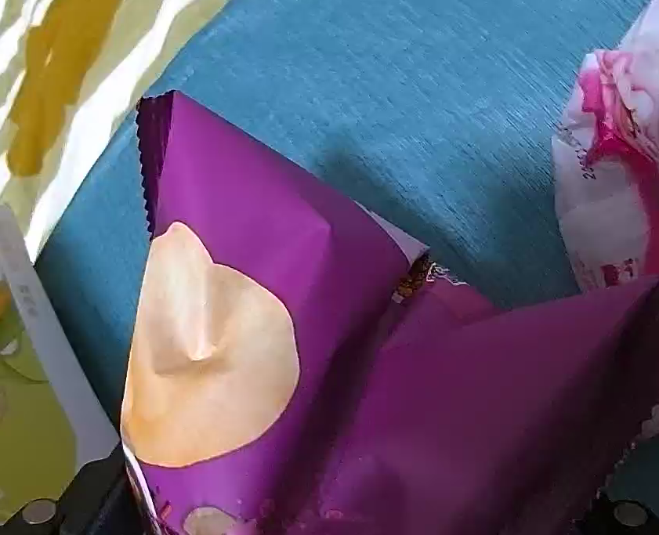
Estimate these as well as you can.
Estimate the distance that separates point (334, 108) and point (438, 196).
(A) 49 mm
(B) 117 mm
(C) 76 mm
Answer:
A
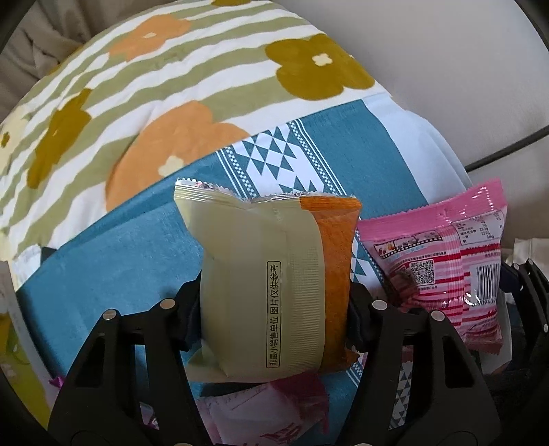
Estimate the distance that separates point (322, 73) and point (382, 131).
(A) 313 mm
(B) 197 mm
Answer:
B
